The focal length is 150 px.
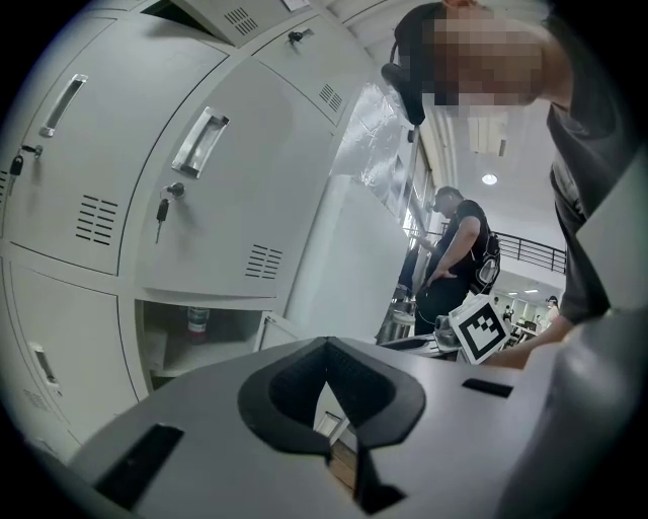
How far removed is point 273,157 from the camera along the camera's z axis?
0.796 feet

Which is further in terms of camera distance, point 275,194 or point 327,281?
point 327,281

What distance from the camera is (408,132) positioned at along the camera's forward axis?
164.3cm

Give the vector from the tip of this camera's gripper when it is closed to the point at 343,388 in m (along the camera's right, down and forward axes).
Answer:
(0.005, 0.029, -0.029)

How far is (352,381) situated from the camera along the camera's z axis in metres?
0.07

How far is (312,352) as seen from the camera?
0.09m

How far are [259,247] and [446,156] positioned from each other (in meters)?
5.91

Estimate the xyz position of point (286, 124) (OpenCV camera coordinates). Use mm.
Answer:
(-73, -266, 237)

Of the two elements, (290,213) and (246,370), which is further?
(290,213)

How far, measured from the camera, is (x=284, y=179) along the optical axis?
27.0 cm

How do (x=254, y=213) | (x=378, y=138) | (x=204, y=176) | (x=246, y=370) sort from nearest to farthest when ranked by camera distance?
(x=246, y=370), (x=204, y=176), (x=254, y=213), (x=378, y=138)

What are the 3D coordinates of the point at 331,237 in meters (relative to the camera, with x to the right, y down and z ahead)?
(0.019, -0.050, 0.337)

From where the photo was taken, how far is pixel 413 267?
1594mm

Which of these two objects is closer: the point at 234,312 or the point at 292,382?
the point at 292,382

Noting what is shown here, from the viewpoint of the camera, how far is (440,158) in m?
3.53

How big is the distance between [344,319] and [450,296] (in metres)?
0.73

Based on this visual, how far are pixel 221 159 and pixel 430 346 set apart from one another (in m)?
0.41

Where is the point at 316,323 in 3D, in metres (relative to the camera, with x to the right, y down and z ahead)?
(-0.017, 0.161, 0.369)

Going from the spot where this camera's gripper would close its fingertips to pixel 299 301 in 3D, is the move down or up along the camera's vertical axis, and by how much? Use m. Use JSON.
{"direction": "down", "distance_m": 0.045}

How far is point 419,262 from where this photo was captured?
5.062 feet

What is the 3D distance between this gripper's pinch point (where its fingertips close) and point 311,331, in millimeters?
285

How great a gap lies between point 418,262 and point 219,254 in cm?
181.1

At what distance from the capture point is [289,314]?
35.9cm

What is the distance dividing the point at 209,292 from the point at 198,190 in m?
0.16

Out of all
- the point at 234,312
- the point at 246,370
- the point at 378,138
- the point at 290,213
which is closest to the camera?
the point at 246,370

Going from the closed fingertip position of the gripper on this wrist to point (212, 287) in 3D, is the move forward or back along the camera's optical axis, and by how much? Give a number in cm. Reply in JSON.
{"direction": "forward", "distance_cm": 11.0}

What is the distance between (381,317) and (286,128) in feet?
2.51
